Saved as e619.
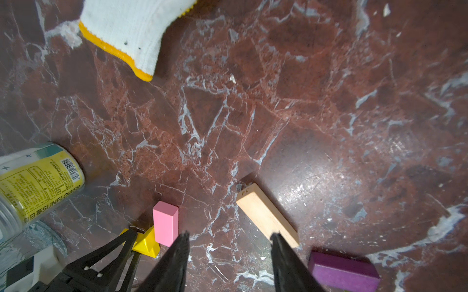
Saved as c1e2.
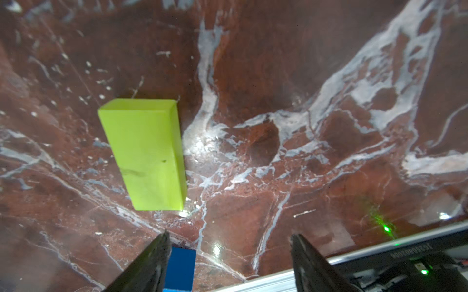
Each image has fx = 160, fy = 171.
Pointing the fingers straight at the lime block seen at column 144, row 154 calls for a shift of 4.2 cm left and 4.9 cm up.
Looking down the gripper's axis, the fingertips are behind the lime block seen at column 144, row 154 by 0.7 cm.
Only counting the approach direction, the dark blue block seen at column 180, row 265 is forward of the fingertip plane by 1.9 cm.
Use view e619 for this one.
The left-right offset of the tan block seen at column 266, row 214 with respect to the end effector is 3.6 cm right.
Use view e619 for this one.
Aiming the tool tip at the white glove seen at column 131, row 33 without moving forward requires 8.0 cm left and 10.5 cm up.
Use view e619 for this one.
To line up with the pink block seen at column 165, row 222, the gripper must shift left.
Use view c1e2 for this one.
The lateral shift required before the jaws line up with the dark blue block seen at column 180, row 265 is 4.2 cm left.
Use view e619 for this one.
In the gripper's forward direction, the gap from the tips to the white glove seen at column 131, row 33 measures 9.2 cm.
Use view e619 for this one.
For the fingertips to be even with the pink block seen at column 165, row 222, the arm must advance 8.5 cm.
